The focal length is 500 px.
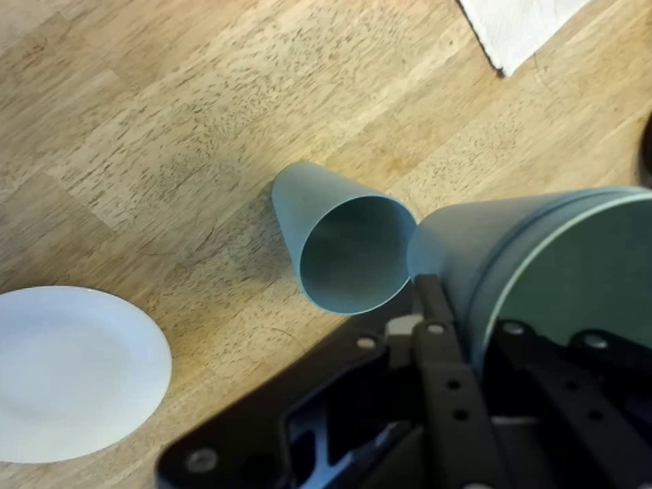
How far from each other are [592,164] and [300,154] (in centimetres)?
34.1

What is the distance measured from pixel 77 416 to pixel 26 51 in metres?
0.293

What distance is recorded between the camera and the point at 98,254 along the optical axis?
0.392 meters

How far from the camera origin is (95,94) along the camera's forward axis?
13.70 inches

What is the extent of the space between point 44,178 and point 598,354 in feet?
1.194

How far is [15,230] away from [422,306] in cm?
33.1

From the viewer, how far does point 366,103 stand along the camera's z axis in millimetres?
417

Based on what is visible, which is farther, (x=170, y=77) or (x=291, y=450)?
(x=170, y=77)

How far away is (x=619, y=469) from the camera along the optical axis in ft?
0.231

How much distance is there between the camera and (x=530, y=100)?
1.554ft

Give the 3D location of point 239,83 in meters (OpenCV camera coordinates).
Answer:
(-0.064, -0.119, 0.376)

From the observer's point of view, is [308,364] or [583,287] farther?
[583,287]

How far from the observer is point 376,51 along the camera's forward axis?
401 millimetres

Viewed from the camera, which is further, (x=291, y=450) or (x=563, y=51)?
(x=563, y=51)

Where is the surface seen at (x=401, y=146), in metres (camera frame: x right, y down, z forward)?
(0.068, -0.088, 0.445)

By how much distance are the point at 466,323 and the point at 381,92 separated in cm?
31.8

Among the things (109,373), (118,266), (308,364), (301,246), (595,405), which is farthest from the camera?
(109,373)

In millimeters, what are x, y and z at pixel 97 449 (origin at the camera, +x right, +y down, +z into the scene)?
(-199, 180, 449)

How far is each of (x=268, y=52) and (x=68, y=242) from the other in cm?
20.4

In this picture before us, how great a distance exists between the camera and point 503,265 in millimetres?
125

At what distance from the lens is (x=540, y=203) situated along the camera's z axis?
133mm

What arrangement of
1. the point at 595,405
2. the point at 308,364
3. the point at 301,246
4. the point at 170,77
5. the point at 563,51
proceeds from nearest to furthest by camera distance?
the point at 595,405 → the point at 308,364 → the point at 301,246 → the point at 170,77 → the point at 563,51

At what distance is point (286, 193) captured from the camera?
360 millimetres
